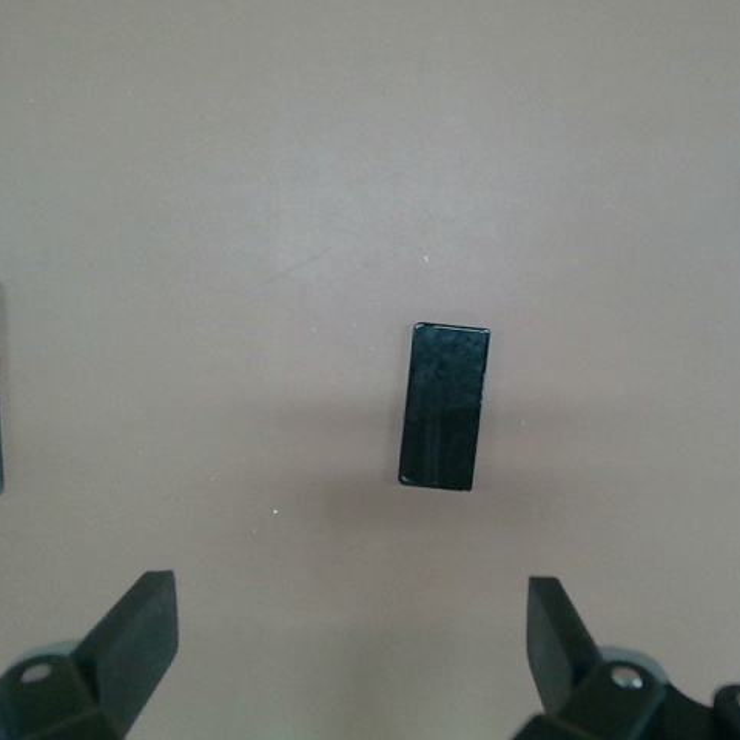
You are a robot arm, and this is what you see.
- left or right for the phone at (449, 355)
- Right for the phone at (449, 355).
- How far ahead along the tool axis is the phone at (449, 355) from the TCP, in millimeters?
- Still 399 mm.
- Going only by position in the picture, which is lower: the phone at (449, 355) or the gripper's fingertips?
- The gripper's fingertips are lower in the picture.
